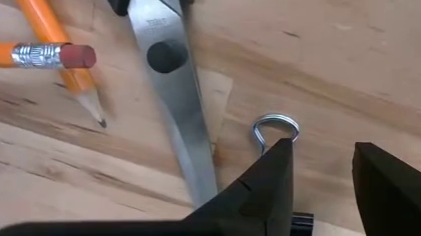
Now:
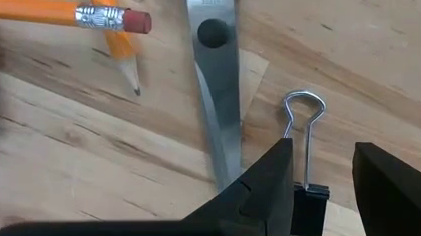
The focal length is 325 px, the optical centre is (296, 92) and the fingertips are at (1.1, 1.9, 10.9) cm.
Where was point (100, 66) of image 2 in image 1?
[67, 100]
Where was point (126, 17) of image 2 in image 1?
[63, 54]
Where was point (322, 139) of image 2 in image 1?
[305, 157]
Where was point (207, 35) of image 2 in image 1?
[158, 60]
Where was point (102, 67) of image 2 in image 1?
[68, 101]
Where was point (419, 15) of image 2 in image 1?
[401, 8]
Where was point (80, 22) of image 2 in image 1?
[19, 64]
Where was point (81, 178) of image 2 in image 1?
[69, 210]
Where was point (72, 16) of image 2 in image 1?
[10, 59]
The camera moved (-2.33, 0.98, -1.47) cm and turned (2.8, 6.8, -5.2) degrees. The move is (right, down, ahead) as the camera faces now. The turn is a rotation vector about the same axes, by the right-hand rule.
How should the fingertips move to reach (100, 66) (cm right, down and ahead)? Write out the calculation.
In image 1: (67, 100)
Lens distortion: small
With the camera's turn undone = (67, 100) rotated by (-2.8, -6.8, 5.2) degrees = (3, 93)
Parallax in x = 3 − 100 = -97 px
Pixels from centre = 3 − 296 = -293 px
Depth = (focal length × move right − pixels from centre × move ahead) / parallax = (325 × (-2.33) − (-293) × (-1.47)) / (-97) = (-757.25 − 430.71) / (-97) = -1187.96 / (-97) = 12.2 cm
Right of the camera = (x − centre x) × depth / focal length = (100 − 296) × 12.2 / 325 = -7.4 cm
Down from the camera = (y − centre y) × depth / focal length = (66 − 92) × 12.2 / 325 = -1.0 cm
Offset = (right, down, depth) − fingertips = (-7.4, -1.0, 12.2) − (1.1, 1.9, 10.9) = (-8.5, -2.9, 1.3) cm
Would the fingertips close on that exact spot? no
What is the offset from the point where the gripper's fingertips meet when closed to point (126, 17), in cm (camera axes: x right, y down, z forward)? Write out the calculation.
In image 1: (63, 54)
Lens distortion: small
With the camera's turn undone = (63, 54) rotated by (-2.8, -6.8, 5.2) degrees = (5, 42)
Parallax in x = 5 − 126 = -121 px
Pixels from centre = 5 − 296 = -291 px
Depth = (focal length × move right − pixels from centre × move ahead) / parallax = (325 × (-2.33) − (-291) × (-1.47)) / (-121) = (-757.25 − 427.77) / (-121) = -1185.02 / (-121) = 9.8 cm
Right of the camera = (x − centre x) × depth / focal length = (126 − 296) × 9.8 / 325 = -5.1 cm
Down from the camera = (y − centre y) × depth / focal length = (17 − 92) × 9.8 / 325 = -2.3 cm
Offset = (right, down, depth) − fingertips = (-5.1, -2.3, 9.8) − (1.1, 1.9, 10.9) = (-6.2, -4.2, -1.1) cm
Would the fingertips close on that exact spot? no
